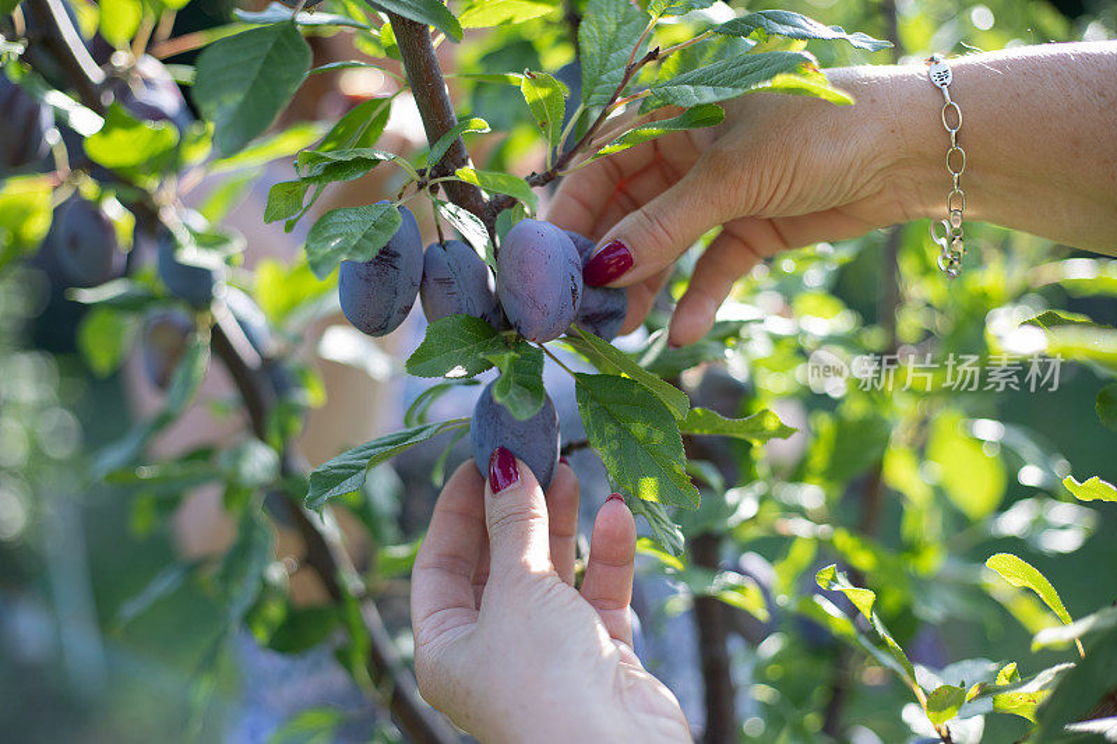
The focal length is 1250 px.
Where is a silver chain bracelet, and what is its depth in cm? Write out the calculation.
Pixel: (952, 161)
Endpoints: (941, 55), (952, 278)
Size in pixels = √((952 − 941)² + (278 − 55)²) = 223 px
Real size ≈ 8.1 cm
Distance from the camera = focal length × real size / size in pixels = 1250 × 8.1 / 223 = 45.4 cm
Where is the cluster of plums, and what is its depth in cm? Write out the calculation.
Pixel: (511, 302)
Endpoints: (344, 263), (612, 338)
Size in pixels = √((612 − 344)² + (338 − 263)²) = 278 px
Real size ≈ 8.1 cm
Distance from the camera = focal length × real size / size in pixels = 1250 × 8.1 / 278 = 36.4 cm
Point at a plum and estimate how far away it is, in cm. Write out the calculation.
Pixel: (384, 281)
Endpoints: (358, 328), (413, 215)
Size in pixels = √((413 − 358)² + (328 − 215)²) = 126 px
Real size ≈ 3.7 cm
Distance from the camera = focal length × real size / size in pixels = 1250 × 3.7 / 126 = 36.7 cm
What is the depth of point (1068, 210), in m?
0.44
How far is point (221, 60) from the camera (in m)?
0.34
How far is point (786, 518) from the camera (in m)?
0.54
